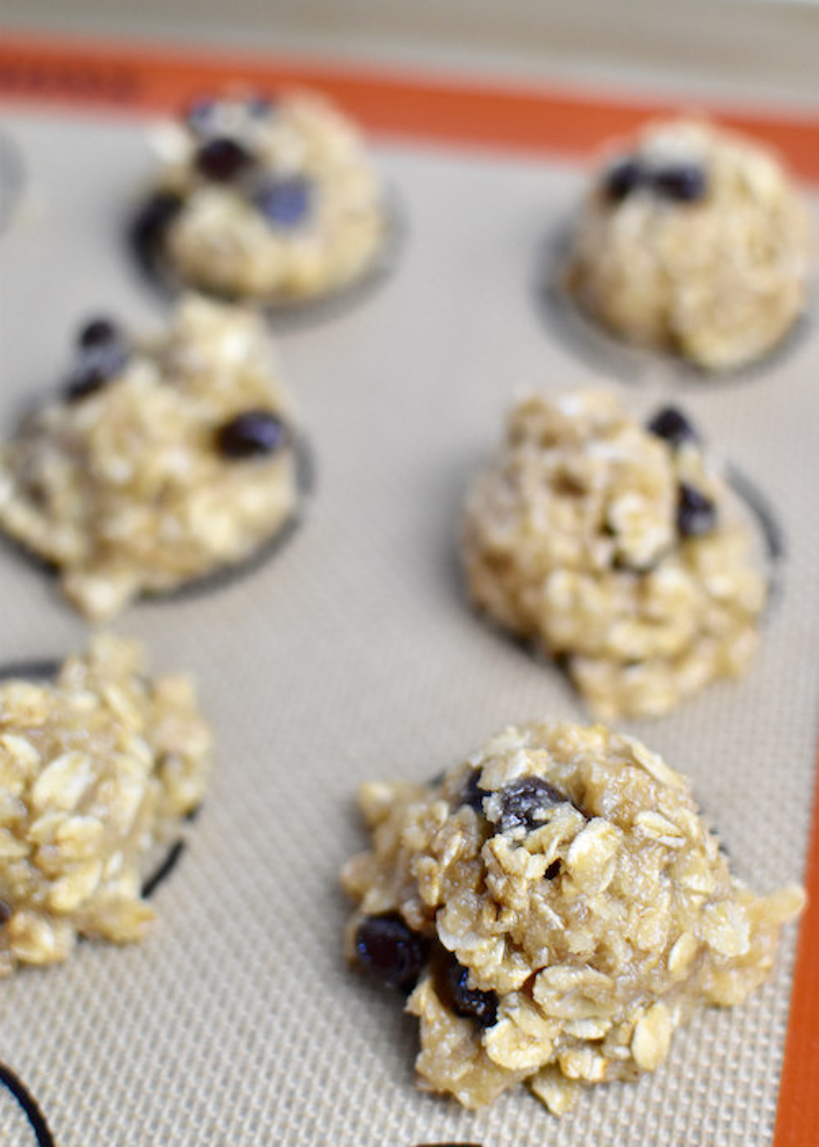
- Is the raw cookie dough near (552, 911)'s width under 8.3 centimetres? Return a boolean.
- True
